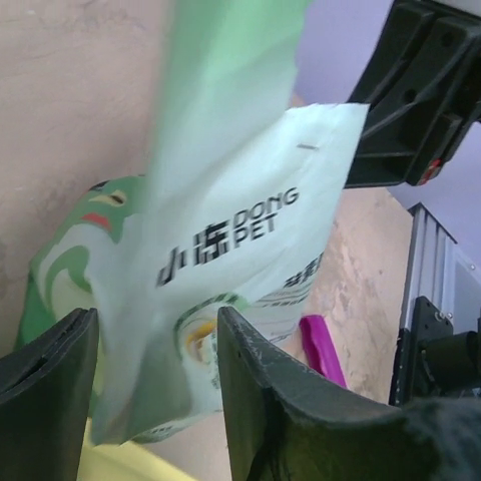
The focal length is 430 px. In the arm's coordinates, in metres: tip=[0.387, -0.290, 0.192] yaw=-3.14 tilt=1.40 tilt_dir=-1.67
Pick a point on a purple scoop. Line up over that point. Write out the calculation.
Purple scoop: pixel (318, 346)
Spot straight below the gripper: (29, 404)
Gap right in the picture ~ 0.258 m
Gap up in the picture ~ 0.076 m
Picture right, in the arm's axes = (cos(yaw), sin(yaw)) = (cos(-3.14), sin(-3.14)) = (-1.000, -0.002)
Picture up, in the arm's axes = (-sin(yaw), cos(yaw)) = (0.002, -1.000)
Move = gap right * picture right + gap up * picture up = 0.258 * (-1.000, -0.002) + 0.076 * (0.002, -1.000) = (-0.258, -0.077) m
New position = tip + move = (0.387, -0.290) + (-0.258, -0.077) = (0.129, -0.367) m
Length of the move = sqrt((-0.258)**2 + (-0.077)**2) = 0.269 m
Already lined up (within 0.02 m)? 0.269 >= 0.02, so no
